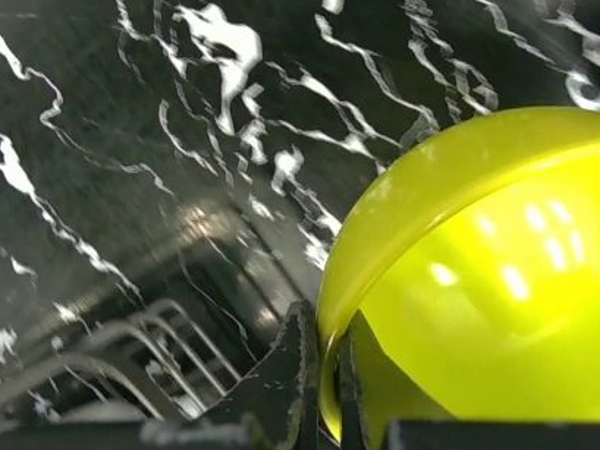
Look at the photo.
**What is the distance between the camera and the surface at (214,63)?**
Looks like 269 mm.

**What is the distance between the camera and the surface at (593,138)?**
Looks like 103 mm.

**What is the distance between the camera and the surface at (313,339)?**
Looks like 118 mm.

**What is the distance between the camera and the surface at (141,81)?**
Looks like 275 mm.

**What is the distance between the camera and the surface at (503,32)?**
Looks like 251 mm.

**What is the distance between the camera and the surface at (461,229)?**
Looks like 170 mm.

